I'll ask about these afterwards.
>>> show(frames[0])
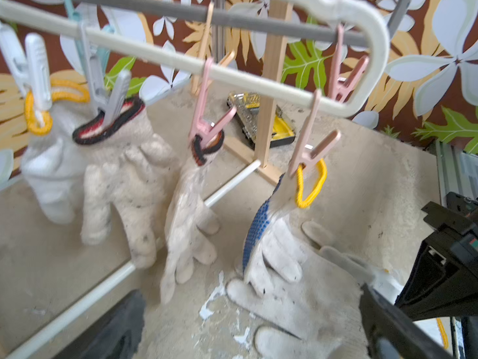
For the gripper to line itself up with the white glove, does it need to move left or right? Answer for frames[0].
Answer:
Left
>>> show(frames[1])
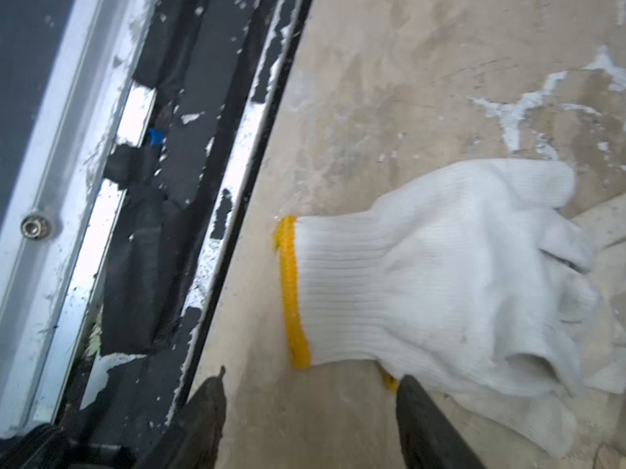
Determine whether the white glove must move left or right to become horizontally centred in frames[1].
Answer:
Left
